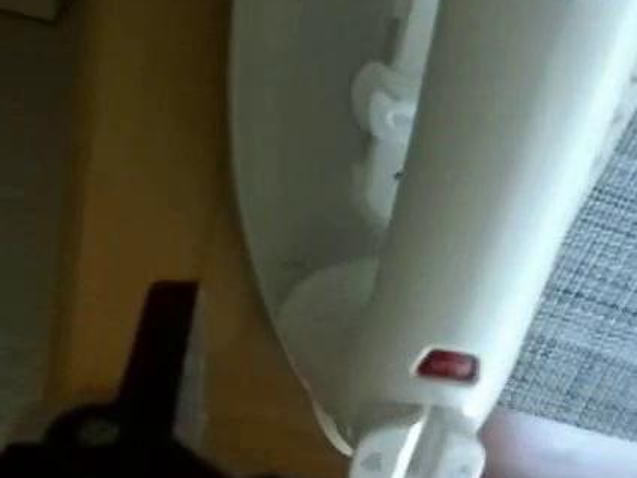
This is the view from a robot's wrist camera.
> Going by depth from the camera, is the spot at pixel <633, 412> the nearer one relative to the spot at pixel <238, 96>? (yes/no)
No
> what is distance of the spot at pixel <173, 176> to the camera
It's roughly 32 centimetres from the lens.
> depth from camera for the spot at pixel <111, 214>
Its depth is about 32 centimetres.
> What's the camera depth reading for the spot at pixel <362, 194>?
32 centimetres from the camera.
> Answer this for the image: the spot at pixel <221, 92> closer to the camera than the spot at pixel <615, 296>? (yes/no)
Yes
